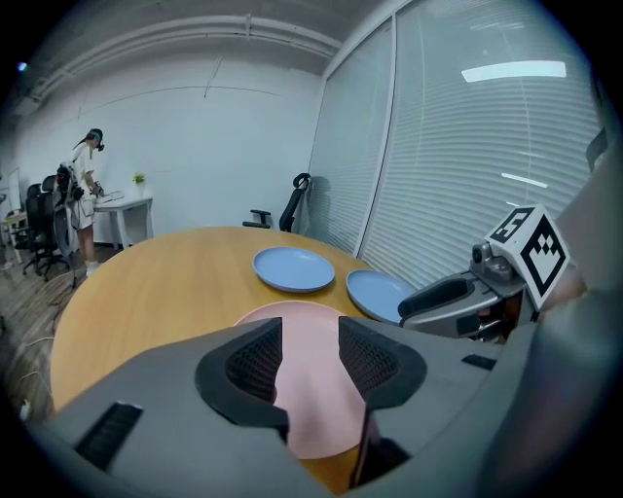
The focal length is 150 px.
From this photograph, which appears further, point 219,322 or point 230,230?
point 230,230

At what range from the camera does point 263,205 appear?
1764 millimetres

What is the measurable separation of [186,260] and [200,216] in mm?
1615

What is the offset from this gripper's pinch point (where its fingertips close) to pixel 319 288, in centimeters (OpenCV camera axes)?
(1.3, 5.1, 27.3)

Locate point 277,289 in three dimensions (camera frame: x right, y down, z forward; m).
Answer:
(-0.085, 0.102, 0.359)

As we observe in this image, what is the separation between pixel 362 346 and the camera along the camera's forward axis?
0.226 ft

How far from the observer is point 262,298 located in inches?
12.68

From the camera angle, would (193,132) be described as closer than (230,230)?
No

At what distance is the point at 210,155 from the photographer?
1348 millimetres

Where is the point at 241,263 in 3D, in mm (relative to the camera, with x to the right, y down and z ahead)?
(-219, 44, 438)

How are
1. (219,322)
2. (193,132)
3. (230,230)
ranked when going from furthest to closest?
(193,132)
(230,230)
(219,322)

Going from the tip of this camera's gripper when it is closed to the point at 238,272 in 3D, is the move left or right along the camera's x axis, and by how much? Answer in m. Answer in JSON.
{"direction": "left", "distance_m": 0.215}

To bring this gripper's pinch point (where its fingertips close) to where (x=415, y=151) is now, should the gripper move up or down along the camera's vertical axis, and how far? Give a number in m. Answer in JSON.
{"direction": "up", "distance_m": 0.440}

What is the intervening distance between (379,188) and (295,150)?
1450mm

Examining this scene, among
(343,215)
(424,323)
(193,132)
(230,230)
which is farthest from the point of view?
(193,132)

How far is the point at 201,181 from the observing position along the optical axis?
1420 mm

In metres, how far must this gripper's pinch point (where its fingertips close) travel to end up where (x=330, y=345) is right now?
0.177

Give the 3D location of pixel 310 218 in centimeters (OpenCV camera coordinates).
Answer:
(-1.7, -31.7, 149.7)

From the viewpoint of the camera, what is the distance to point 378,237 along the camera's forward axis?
655mm

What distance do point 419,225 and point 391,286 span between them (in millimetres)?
244

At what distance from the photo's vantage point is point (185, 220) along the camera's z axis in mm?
1512

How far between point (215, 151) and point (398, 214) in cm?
194.9

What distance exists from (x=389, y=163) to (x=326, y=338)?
0.724 m

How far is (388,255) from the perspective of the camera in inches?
23.39

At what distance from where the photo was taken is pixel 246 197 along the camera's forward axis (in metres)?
1.668

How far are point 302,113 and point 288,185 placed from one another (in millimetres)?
947

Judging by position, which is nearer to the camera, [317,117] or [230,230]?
[230,230]
